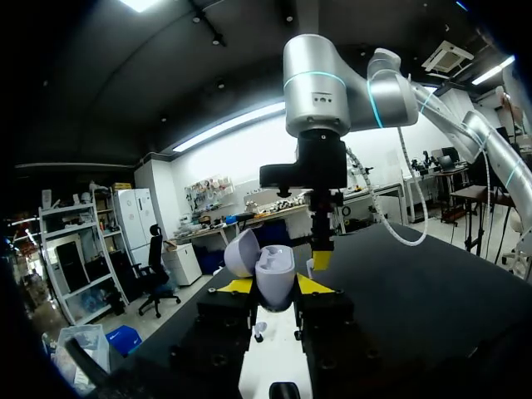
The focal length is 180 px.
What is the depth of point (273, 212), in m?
2.71
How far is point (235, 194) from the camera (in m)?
3.25
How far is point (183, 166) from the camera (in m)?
3.46
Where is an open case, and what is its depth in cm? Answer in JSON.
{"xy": [274, 276], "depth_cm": 9.5}
